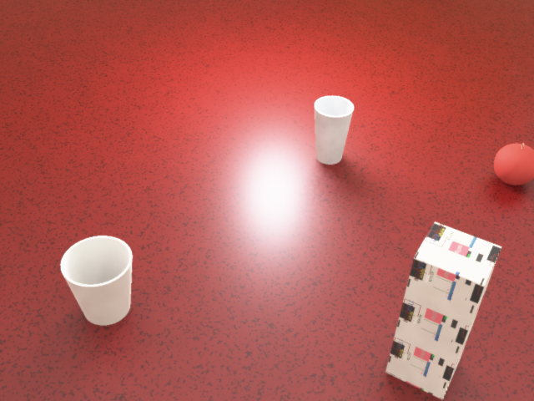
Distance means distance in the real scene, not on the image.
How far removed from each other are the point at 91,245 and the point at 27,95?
0.58 meters

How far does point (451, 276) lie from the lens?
65.9 centimetres

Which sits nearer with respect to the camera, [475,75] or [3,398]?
[3,398]

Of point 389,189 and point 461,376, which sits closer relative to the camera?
point 461,376

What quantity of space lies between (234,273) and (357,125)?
46.0cm

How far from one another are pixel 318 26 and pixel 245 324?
3.122ft

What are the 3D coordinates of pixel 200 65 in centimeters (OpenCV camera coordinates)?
(-15.0, -30.4, 141.3)

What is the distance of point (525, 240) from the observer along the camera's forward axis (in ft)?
3.29

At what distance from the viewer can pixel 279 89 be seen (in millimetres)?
1340

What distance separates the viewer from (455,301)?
0.68 m

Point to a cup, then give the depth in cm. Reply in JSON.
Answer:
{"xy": [331, 128], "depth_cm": 108.3}

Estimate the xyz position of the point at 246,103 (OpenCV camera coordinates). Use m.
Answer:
(-0.042, -0.201, 1.296)

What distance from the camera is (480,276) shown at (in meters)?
0.65

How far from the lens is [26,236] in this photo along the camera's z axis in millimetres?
985

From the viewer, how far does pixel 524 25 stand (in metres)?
1.61

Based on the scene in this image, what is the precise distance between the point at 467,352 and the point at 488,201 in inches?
12.96

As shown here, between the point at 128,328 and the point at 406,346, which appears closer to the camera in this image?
the point at 406,346

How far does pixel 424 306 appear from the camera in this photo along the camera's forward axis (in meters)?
0.70
